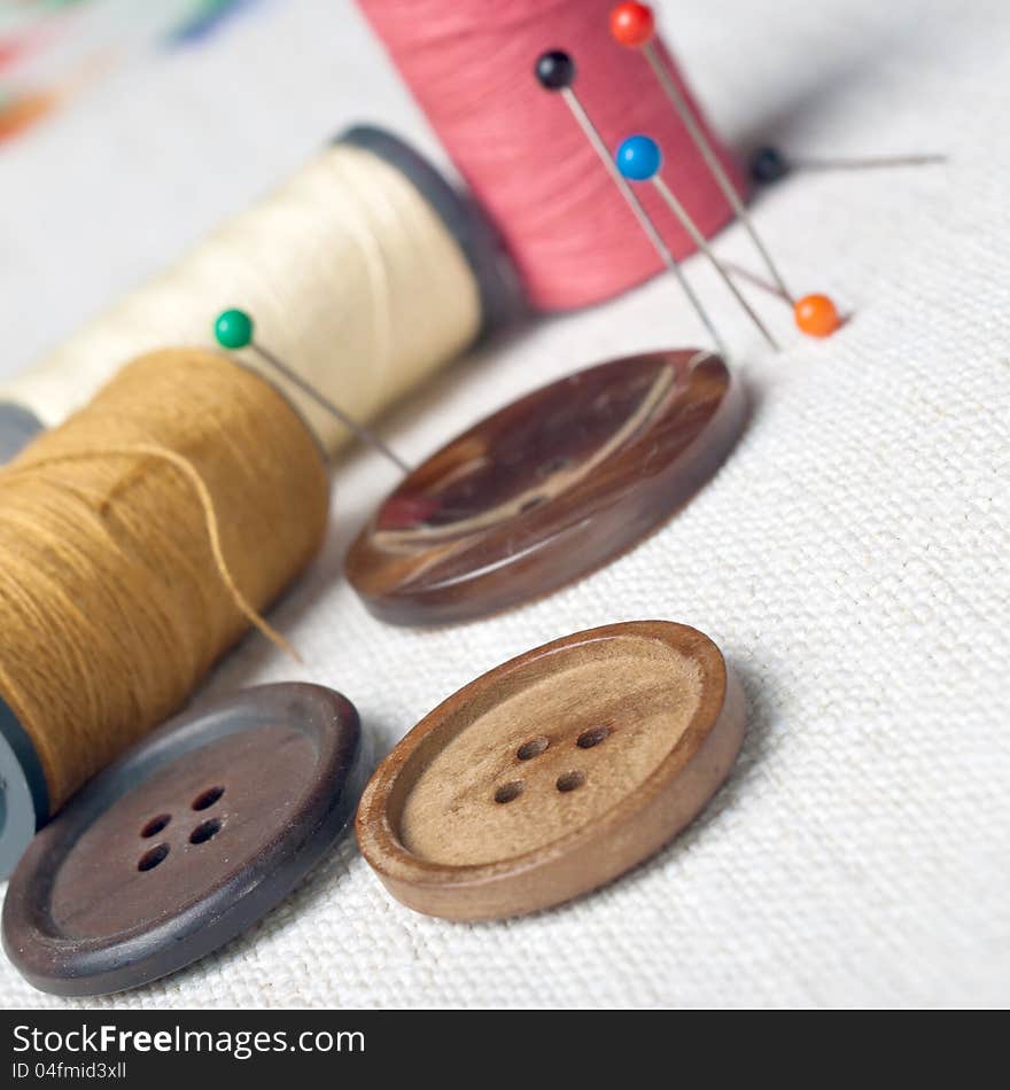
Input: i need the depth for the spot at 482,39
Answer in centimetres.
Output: Maybe 18.4cm.
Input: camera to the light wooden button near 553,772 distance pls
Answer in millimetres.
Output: Close to 129mm.
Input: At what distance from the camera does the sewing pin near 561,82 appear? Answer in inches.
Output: Estimated at 6.1in.
